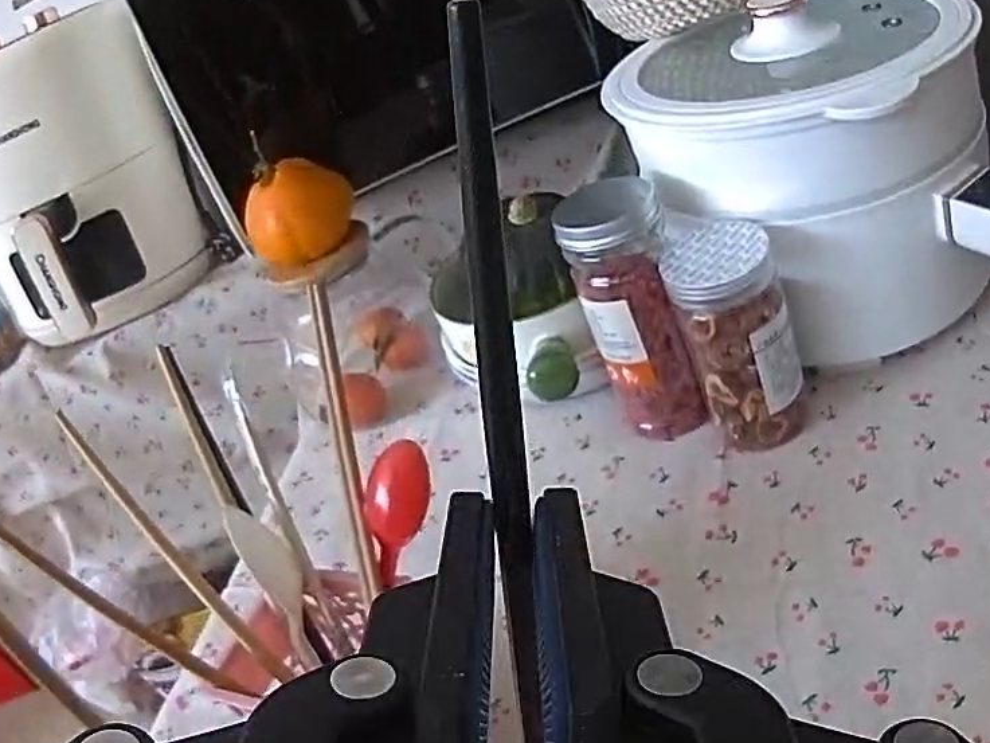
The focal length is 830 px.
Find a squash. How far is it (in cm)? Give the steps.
Location: (298, 204)
Endpoints: (291, 267), (304, 159)
Size in pixels = sqrt((304 - 291)**2 + (267 - 159)**2) = 109 px
True size ~ 7.4 cm
Distance = focal length * true size / size in pixels = 830 * 7.4 / 109 = 56.3 cm
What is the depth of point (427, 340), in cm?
64.2
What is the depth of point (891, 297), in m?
0.423
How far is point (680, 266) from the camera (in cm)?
41.1
